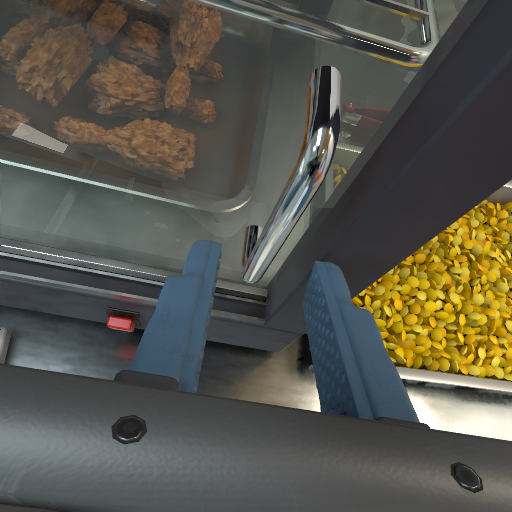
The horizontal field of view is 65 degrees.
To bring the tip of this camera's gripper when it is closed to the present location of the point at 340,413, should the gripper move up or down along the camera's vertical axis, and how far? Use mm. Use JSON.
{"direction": "down", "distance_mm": 31}

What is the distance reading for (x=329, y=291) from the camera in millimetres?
130

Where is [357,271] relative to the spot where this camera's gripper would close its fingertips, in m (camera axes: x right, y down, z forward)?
(0.048, 0.001, 0.048)

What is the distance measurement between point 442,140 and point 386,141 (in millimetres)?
33

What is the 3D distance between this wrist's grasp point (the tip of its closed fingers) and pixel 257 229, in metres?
0.06

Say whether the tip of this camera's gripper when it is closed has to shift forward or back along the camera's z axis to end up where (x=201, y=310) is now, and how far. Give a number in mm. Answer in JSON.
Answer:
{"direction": "back", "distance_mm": 46}

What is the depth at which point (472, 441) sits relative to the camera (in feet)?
0.22

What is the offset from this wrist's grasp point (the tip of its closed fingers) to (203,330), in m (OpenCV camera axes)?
(-0.016, 0.012, -0.053)

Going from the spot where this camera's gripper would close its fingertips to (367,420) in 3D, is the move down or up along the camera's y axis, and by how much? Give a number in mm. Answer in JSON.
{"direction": "down", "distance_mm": 21}

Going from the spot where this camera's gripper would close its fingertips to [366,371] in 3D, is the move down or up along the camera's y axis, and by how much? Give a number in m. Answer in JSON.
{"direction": "down", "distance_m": 0.021}

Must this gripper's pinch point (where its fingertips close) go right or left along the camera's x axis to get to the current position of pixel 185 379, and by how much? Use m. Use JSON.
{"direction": "left", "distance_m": 0.018}

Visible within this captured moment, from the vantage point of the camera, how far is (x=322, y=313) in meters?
0.12

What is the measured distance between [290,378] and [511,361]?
0.23m

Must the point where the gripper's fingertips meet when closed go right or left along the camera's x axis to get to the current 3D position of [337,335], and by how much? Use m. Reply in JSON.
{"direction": "right", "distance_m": 0.019}

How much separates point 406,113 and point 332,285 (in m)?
0.07

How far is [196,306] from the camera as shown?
107mm

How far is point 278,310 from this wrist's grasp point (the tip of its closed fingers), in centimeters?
11.7

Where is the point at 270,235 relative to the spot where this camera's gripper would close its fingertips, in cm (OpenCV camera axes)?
(0.3, -1.5, -0.2)

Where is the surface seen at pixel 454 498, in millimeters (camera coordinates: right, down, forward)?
(28, 34, 56)

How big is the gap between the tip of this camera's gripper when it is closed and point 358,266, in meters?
0.06
